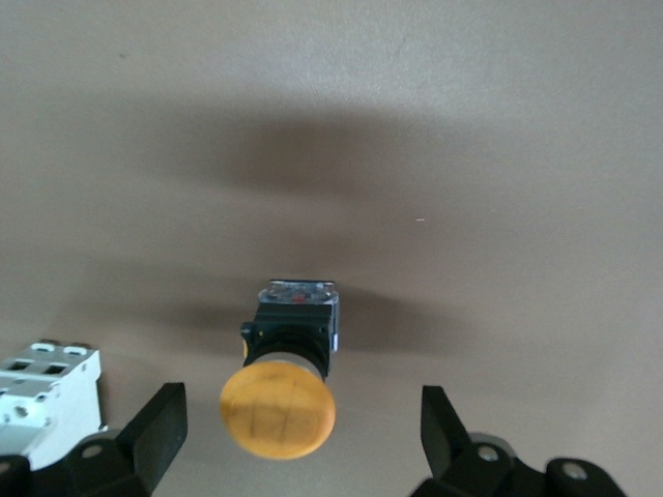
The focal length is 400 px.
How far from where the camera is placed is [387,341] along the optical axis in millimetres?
209

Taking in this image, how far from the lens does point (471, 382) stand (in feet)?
0.707

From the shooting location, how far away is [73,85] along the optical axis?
0.563 ft

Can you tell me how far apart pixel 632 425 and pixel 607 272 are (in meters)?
0.097

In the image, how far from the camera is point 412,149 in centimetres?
17.7

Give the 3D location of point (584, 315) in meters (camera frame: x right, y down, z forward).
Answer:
(0.127, 0.033, 0.201)

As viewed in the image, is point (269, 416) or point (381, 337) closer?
point (269, 416)

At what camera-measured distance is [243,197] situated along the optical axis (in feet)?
0.610

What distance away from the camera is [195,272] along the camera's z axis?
199mm

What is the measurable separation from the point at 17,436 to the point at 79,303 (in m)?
0.063

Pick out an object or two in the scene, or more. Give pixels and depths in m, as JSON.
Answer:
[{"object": "yellow button", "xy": [278, 409], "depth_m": 0.130}]

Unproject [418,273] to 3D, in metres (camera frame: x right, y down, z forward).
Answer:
(0.041, 0.012, 0.196)

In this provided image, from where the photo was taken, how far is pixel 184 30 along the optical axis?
16.4cm

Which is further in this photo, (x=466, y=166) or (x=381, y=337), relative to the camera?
(x=381, y=337)

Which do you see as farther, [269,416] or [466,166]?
[466,166]

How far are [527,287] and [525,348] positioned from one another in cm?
3.5

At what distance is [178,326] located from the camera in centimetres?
20.9

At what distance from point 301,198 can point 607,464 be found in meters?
0.234
